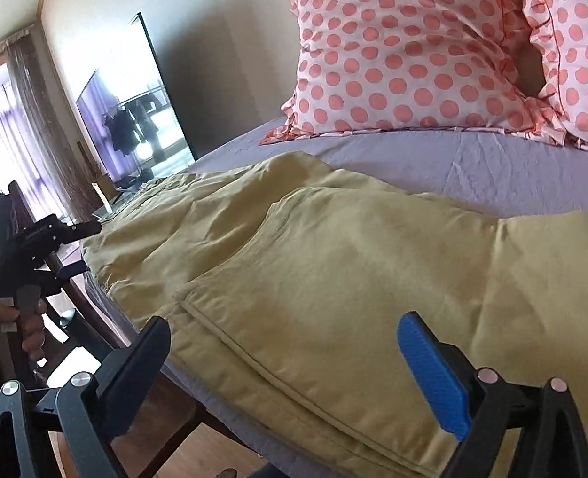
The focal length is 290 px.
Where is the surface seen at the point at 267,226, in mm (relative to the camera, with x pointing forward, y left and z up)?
(282, 26, 12)

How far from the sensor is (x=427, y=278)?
0.19 metres

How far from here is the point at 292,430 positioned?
126 mm

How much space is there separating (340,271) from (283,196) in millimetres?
147

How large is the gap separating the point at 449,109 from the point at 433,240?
0.27 metres

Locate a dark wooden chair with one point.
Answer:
(91, 309)

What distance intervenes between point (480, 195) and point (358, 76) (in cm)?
29.3

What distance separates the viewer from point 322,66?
1.469 feet

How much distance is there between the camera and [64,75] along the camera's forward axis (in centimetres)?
153.2

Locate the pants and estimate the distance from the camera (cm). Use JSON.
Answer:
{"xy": [332, 269], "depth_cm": 21.8}

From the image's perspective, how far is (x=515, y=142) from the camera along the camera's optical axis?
0.979 feet

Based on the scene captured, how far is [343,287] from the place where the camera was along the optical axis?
0.20 meters

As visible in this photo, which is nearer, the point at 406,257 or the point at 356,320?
the point at 356,320

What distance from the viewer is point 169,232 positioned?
0.32m

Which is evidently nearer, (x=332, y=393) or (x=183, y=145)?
(x=332, y=393)

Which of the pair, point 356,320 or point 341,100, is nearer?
point 356,320

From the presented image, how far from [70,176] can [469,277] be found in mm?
2998

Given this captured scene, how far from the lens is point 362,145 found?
0.41 m

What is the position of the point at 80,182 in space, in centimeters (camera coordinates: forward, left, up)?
(216.8, 203.8, 53.6)
